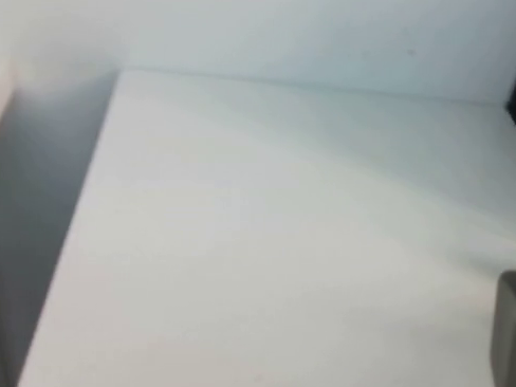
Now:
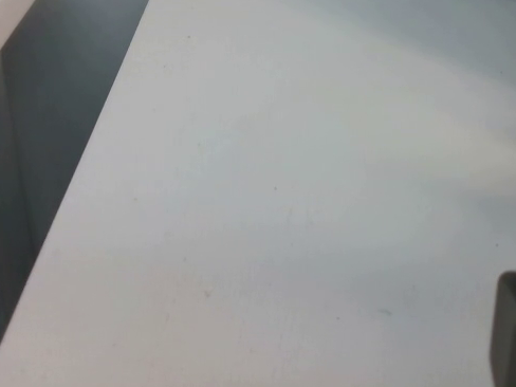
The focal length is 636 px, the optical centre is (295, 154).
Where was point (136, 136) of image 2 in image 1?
[88, 299]
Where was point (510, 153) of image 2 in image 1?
[442, 277]
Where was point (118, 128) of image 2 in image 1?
[71, 292]
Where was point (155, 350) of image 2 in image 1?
out of view
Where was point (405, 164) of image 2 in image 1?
[344, 300]
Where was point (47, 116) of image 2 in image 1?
[8, 226]
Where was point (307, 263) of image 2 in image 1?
out of view
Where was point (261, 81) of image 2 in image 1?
[208, 220]
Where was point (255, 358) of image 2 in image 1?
out of view
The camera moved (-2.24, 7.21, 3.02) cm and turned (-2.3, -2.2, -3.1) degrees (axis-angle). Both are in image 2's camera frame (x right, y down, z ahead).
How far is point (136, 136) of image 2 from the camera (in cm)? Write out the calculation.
Same point in image 1: (88, 299)
Lens distortion: small
With the camera's turn undone = (88, 299) rotated by (2.3, 2.2, 3.1) degrees = (110, 260)
Parallax in y = 260 - 136 = 124 px
Pixels from centre = 260 - 154 = 106 px
Depth = (focal length * move down - pixels from centre * move ahead) / parallax = (636 * 7.21 - 106 * 3.02) / 124 = (4585.56 - 320.12) / 124 = 4265.44 / 124 = 34.4 cm
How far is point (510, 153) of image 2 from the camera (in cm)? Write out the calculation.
Same point in image 1: (442, 277)
Lens distortion: small
With the camera's turn undone = (442, 277) rotated by (2.3, 2.2, 3.1) degrees = (461, 260)
Parallax in y = 260 - 153 = 107 px
Pixels from centre = 260 - 154 = 106 px
Depth = (focal length * move down - pixels from centre * move ahead) / parallax = (636 * 7.21 - 106 * 3.02) / 107 = (4585.56 - 320.12) / 107 = 4265.44 / 107 = 39.9 cm
